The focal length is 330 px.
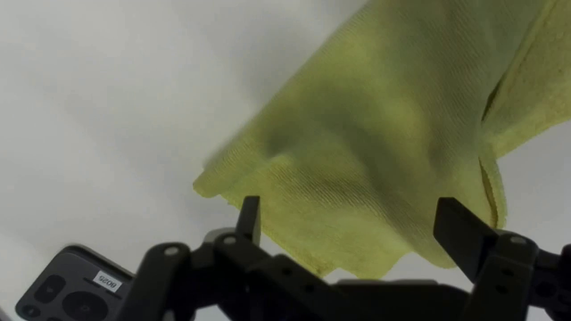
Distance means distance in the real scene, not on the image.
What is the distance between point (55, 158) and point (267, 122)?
14.4cm

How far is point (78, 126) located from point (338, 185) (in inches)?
6.83

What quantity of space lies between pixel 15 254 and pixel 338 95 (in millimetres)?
263

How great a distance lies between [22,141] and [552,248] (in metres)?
0.393

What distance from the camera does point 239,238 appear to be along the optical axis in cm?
11.6

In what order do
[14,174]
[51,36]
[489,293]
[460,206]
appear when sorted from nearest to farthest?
[489,293] < [460,206] < [51,36] < [14,174]

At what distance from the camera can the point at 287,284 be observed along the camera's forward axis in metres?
0.086

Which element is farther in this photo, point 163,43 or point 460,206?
point 163,43

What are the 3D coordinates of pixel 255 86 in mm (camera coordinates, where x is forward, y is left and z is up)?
(204, 20, 47)

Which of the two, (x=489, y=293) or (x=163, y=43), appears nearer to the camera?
(x=489, y=293)

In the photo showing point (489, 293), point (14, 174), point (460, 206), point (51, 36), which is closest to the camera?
point (489, 293)

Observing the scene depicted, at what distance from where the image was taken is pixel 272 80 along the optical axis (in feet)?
0.666

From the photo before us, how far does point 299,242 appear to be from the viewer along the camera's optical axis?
0.241 meters

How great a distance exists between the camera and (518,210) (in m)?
0.244

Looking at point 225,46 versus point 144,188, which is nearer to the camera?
point 225,46

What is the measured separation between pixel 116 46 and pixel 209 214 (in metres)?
0.124

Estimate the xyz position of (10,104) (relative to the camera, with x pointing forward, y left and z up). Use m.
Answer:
(0.204, 0.173, 0.036)

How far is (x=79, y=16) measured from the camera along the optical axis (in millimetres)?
187

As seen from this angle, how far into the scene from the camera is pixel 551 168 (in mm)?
232

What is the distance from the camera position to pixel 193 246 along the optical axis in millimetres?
248

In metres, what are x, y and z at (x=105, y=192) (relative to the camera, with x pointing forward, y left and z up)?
(0.228, 0.127, -0.021)

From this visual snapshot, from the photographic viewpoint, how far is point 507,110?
209 mm

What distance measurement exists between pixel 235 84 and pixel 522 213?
0.230m
